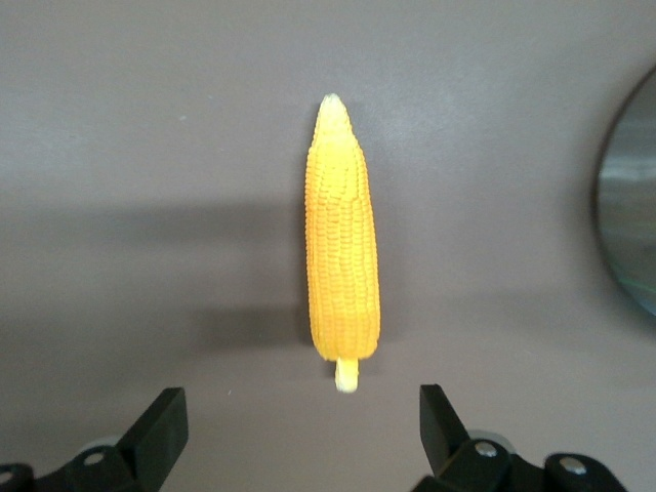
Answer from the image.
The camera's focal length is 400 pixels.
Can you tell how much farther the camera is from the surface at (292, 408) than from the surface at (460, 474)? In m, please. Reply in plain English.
Around 0.231m deeper.
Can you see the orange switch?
No.
